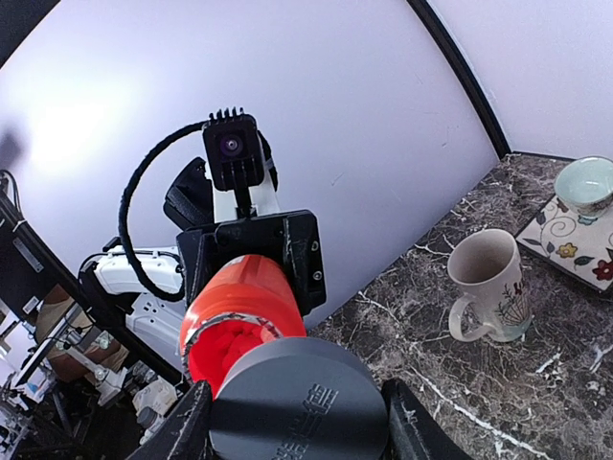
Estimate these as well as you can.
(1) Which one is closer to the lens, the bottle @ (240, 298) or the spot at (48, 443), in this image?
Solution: The closer one is the bottle @ (240, 298).
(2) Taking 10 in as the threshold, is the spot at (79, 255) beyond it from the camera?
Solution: yep
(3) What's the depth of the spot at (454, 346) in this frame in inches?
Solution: Close to 16.8 in.
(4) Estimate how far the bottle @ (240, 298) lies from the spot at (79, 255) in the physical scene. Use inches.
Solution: Roughly 26.3 in in a straight line.
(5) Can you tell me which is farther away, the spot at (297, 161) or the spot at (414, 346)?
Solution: The spot at (297, 161) is farther.
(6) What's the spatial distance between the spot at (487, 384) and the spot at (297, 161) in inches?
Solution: About 20.5 in.
